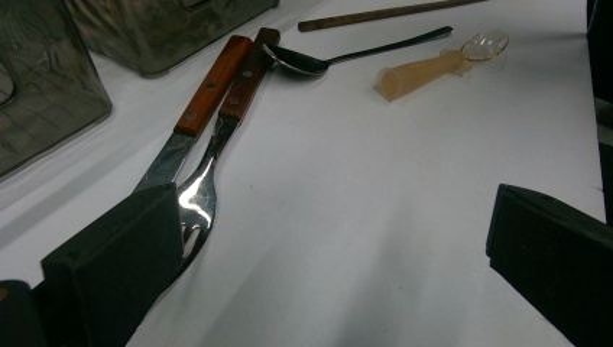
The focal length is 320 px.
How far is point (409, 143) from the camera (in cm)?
18.6
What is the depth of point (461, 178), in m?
0.174
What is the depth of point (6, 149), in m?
0.139
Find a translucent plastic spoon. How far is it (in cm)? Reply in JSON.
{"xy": [401, 78], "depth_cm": 19.9}
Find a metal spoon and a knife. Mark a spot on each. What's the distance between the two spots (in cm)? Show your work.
Metal spoon: at (305, 64), depth ≈ 21.1 cm
Knife: at (162, 171), depth ≈ 15.0 cm
Gap across the image ≈ 10.0 cm
Depth gap = 21.1 - 15.0 = 6.1 cm
Distance = √(gap across the image² + depth gap²) = √(10.0² + 6.1²) = 11.7 cm
